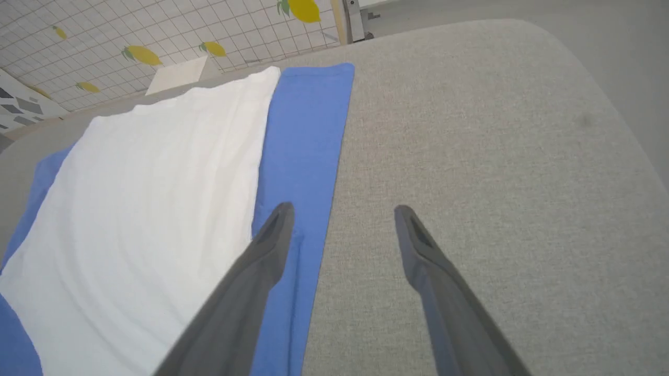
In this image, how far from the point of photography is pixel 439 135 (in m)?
0.256

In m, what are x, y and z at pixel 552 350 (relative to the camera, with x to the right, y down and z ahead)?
(0.143, 0.108, 0.163)

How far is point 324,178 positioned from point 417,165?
0.090 metres

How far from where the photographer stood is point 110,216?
0.985 feet

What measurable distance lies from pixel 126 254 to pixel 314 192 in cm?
21.3

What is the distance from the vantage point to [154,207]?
0.288 meters

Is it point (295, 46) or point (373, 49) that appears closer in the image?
point (373, 49)

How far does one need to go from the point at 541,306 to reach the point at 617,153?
163 millimetres

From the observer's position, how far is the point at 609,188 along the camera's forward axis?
0.205 m

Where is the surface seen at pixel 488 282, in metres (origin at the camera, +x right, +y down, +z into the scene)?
(0.114, 0.071, 0.190)

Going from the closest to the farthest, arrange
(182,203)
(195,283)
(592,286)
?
(592,286) → (195,283) → (182,203)

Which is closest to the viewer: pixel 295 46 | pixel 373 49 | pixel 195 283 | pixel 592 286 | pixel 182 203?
pixel 592 286

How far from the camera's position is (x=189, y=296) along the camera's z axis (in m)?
0.229

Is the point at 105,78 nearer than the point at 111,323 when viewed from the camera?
No

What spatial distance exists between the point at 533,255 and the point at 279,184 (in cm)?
22.6

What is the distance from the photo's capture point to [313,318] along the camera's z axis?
7.93 inches

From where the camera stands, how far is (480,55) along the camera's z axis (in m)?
0.305

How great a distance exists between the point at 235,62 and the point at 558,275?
103.4cm

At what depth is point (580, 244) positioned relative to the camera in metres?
0.189

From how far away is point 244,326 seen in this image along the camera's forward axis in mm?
64

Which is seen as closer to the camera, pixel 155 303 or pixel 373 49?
pixel 155 303

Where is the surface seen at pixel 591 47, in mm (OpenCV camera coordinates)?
(730, -398, 694)

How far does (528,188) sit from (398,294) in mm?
143
